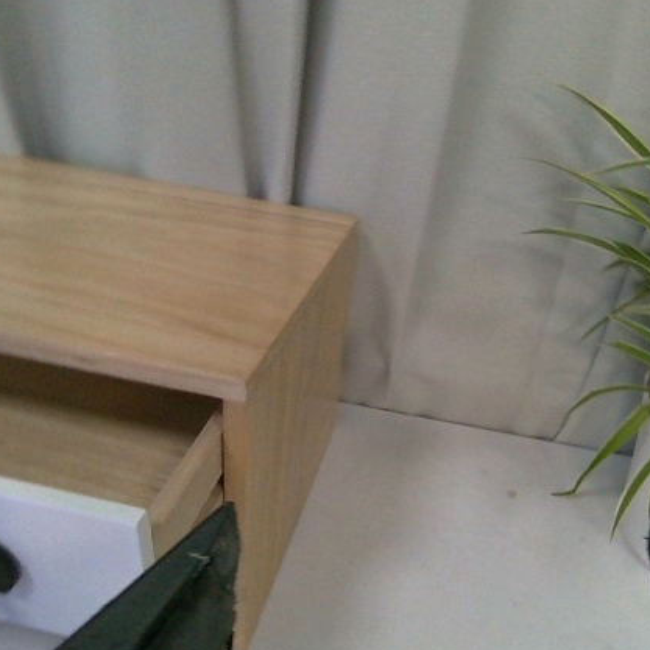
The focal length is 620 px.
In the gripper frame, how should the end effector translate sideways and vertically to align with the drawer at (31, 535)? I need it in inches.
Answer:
Go 5.5 in to the left and 3.8 in down.
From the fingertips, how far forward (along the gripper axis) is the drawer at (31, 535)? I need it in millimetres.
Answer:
The drawer at (31, 535): 94 mm.
